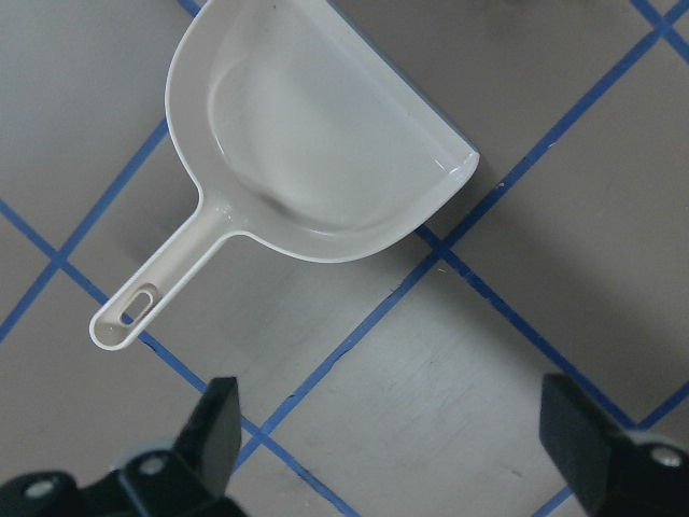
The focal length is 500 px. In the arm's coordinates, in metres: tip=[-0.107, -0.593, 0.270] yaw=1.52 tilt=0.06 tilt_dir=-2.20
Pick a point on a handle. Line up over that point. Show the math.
Handle: at (121, 320)
Where the gripper would land: (391, 248)
Offset right in the picture ≈ -0.191 m
Offset up in the picture ≈ -0.037 m
Picture right, in the arm's axes = (cos(yaw), sin(yaw)) = (cos(1.52), sin(1.52)) = (0.051, 0.999)
Picture up, in the arm's axes = (-sin(yaw), cos(yaw)) = (-0.999, 0.051)
Move = offset right × picture right + offset up × picture up = -0.191 × (0.051, 0.999) + (-0.037) × (-0.999, 0.051) = (0.027, -0.193) m
Target = tip + move = (-0.107, -0.593) + (0.027, -0.193) = (-0.080, -0.786) m
Length of the move = √(0.027² + (-0.193)²) = 0.195 m
Lined up to begin with (within 0.02 m)? 0.195 ≥ 0.02, so no
